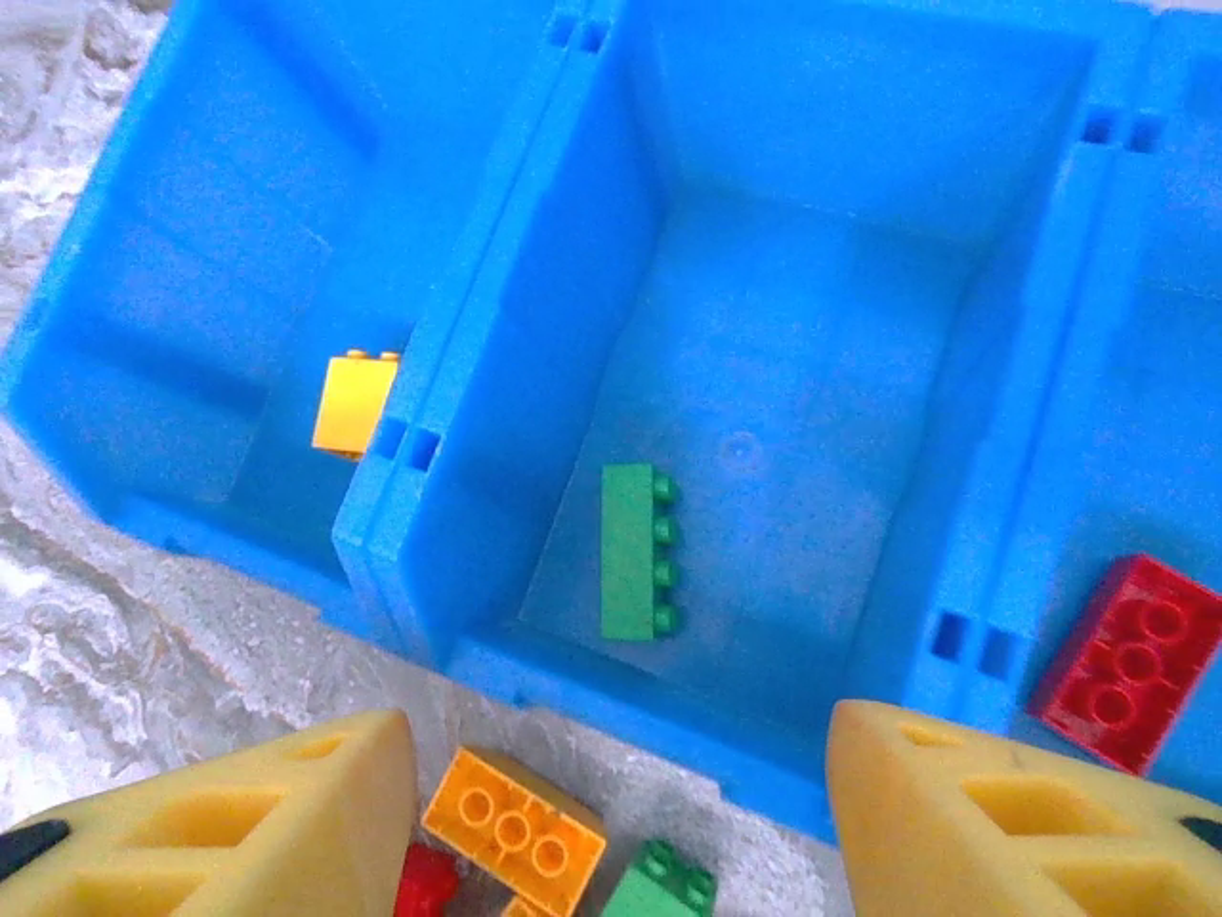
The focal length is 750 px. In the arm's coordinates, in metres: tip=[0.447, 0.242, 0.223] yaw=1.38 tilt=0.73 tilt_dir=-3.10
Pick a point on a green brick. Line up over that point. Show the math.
Green brick: pixel (632, 551)
Going straight down, the gripper lands at: (725, 686)
Offset right in the image ≈ -0.028 m
Offset up in the image ≈ 0.049 m
Image right, in the arm's axes = (cos(yaw), sin(yaw)) = (cos(1.38), sin(1.38)) = (0.190, 0.982)
Image up, in the arm's axes = (-sin(yaw), cos(yaw)) = (-0.982, 0.190)
Move = offset right × image right + offset up × image up = -0.028 × (0.190, 0.982) + 0.049 × (-0.982, 0.190) = (-0.053, -0.018) m
New position = tip + move = (0.447, 0.242) + (-0.053, -0.018) = (0.394, 0.224) m
Distance to move = √((-0.053)² + (-0.018)²) = 0.056 m
Lined up before moving (within 0.02 m)? 0.056 ≥ 0.02, so no
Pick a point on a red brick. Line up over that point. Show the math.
Red brick: pixel (1131, 660)
Going straight down, the gripper lands at: (725, 686)
Offset right in the image ≈ 0.133 m
Offset up in the image ≈ 0.007 m
Image right, in the arm's axes = (cos(yaw), sin(yaw)) = (cos(1.38), sin(1.38)) = (0.190, 0.982)
Image up, in the arm's axes = (-sin(yaw), cos(yaw)) = (-0.982, 0.190)
Move = offset right × image right + offset up × image up = 0.133 × (0.190, 0.982) + 0.007 × (-0.982, 0.190) = (0.018, 0.132) m
New position = tip + move = (0.447, 0.242) + (0.018, 0.132) = (0.465, 0.374) m
Distance to move = √(0.018² + 0.132²) = 0.133 m
Lined up before moving (within 0.02 m)? 0.133 ≥ 0.02, so no
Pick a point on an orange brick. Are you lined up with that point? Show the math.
Orange brick: pixel (356, 402)
Going straight down, the gripper lands at: (725, 686)
Offset right in the image ≈ -0.140 m
Offset up in the image ≈ 0.113 m
Image right, in the arm's axes = (cos(yaw), sin(yaw)) = (cos(1.38), sin(1.38)) = (0.190, 0.982)
Image up, in the arm's axes = (-sin(yaw), cos(yaw)) = (-0.982, 0.190)
Move = offset right × image right + offset up × image up = -0.140 × (0.190, 0.982) + 0.113 × (-0.982, 0.190) = (-0.138, -0.116) m
New position = tip + move = (0.447, 0.242) + (-0.138, -0.116) = (0.309, 0.126) m
Distance to move = √((-0.138)² + (-0.116)²) = 0.180 m
Lined up (within 0.02 m)? 0.180 ≥ 0.02, so no
